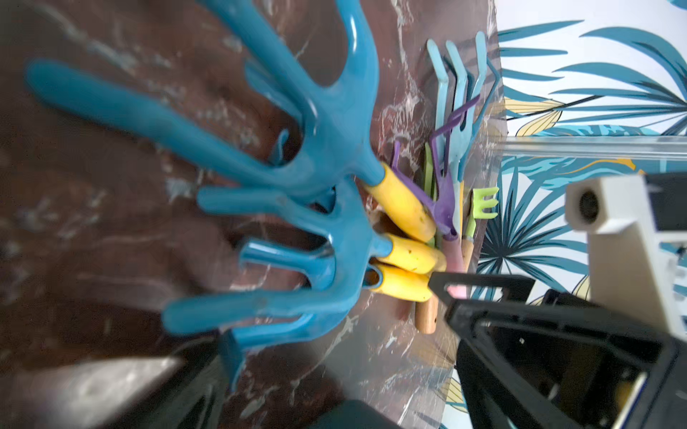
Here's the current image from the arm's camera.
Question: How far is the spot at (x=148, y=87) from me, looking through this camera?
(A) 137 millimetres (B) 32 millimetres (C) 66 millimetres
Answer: (C) 66 millimetres

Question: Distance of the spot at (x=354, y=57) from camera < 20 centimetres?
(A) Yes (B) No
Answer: (A) Yes

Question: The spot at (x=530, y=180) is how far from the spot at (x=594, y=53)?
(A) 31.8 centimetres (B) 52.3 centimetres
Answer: (A) 31.8 centimetres

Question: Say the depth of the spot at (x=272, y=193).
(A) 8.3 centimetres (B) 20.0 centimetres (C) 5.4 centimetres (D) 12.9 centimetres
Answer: (A) 8.3 centimetres

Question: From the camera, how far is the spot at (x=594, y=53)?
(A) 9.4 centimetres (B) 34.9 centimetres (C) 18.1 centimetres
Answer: (B) 34.9 centimetres

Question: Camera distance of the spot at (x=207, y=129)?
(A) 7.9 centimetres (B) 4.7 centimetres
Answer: (A) 7.9 centimetres

